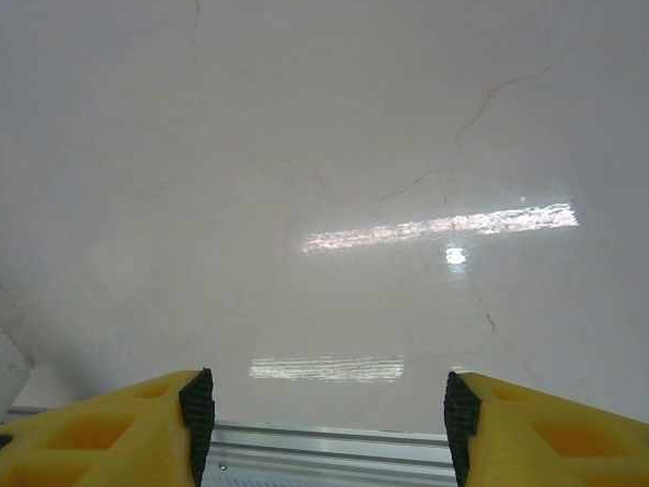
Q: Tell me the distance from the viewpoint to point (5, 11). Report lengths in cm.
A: approx. 26.9 centimetres
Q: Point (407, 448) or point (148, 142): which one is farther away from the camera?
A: point (407, 448)
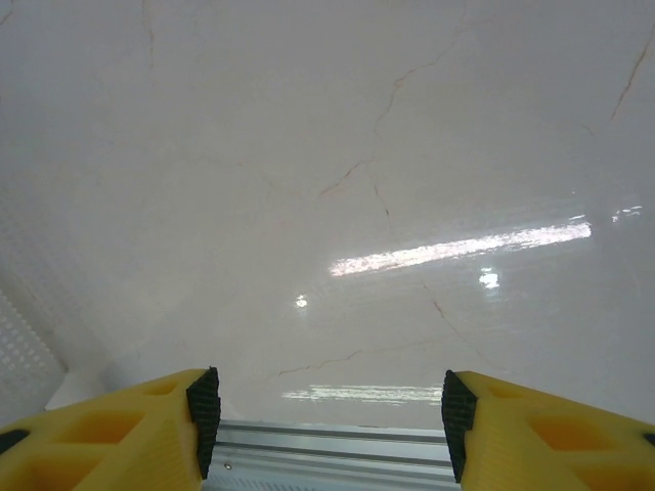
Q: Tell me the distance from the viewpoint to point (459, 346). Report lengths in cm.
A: approx. 27.9 centimetres
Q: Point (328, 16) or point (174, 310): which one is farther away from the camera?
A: point (174, 310)
